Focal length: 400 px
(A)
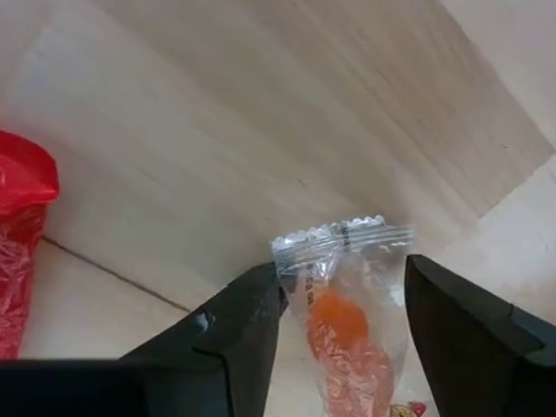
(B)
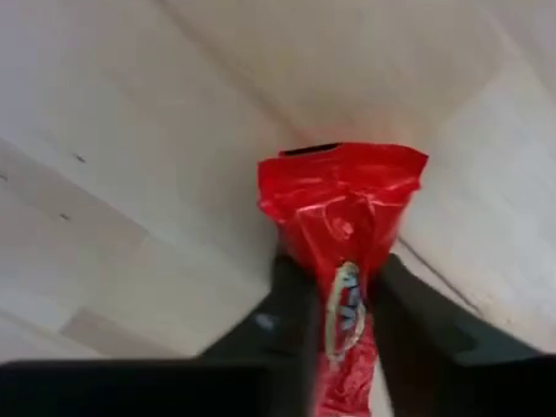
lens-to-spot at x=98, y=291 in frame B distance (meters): 0.107
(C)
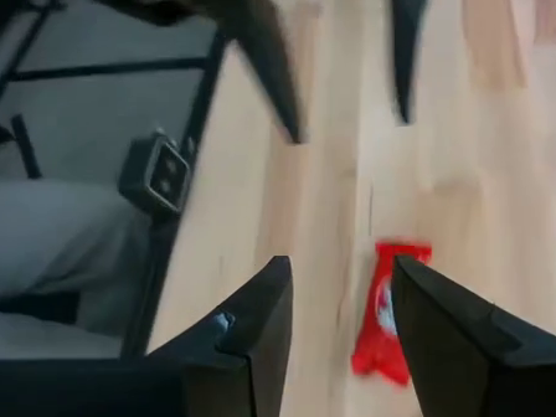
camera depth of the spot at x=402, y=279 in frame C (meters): 0.093
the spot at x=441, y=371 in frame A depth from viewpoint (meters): 0.082
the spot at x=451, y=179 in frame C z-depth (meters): 0.286
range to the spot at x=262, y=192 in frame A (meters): 0.095
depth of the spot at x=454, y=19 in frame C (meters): 0.357
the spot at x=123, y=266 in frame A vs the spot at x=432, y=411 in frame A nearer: spot at x=123, y=266 in frame A
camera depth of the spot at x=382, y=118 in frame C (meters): 0.328
